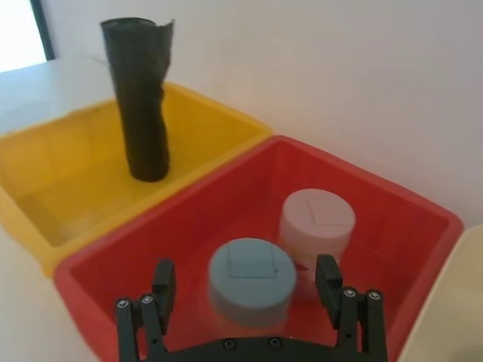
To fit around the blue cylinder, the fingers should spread 4.7 centimetres.
